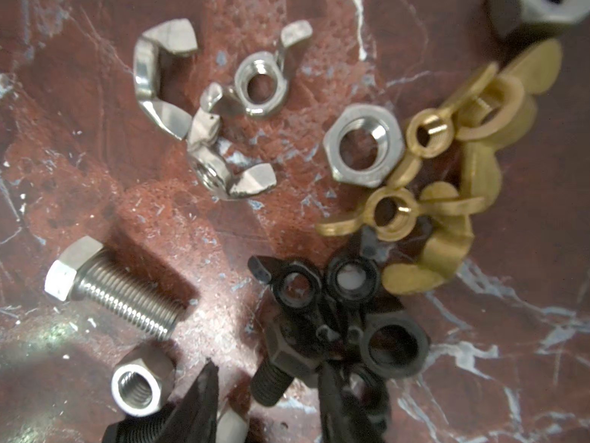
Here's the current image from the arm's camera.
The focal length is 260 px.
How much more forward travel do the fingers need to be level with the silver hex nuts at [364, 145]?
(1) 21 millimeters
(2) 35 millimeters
(2) 35 millimeters
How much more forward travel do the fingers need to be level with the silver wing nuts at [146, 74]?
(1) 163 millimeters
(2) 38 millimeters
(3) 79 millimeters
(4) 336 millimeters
(2) 38 millimeters
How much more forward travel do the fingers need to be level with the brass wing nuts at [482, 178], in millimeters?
17 millimeters
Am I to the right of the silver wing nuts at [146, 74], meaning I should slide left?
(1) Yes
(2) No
(1) Yes
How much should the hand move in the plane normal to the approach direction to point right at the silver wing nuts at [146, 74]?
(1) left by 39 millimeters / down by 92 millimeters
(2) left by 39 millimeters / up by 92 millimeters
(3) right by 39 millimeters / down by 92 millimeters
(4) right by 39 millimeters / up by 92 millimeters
(2) left by 39 millimeters / up by 92 millimeters
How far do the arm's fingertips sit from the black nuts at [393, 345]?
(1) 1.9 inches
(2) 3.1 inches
(1) 1.9 inches
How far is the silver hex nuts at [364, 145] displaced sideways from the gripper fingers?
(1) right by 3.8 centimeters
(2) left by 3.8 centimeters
(1) right by 3.8 centimeters
